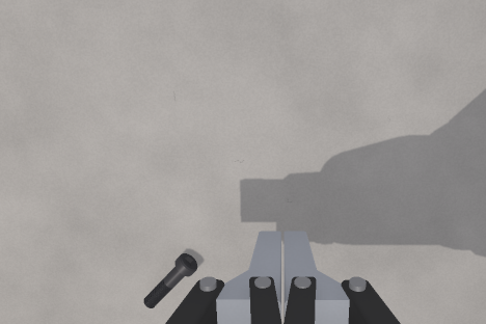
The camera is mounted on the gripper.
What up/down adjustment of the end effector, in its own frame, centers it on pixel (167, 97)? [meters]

up by 0.054

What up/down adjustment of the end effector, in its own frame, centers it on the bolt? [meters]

down by 0.022

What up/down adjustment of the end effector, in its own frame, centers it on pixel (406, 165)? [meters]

up by 0.026

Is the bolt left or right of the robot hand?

left

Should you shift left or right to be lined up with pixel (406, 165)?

right

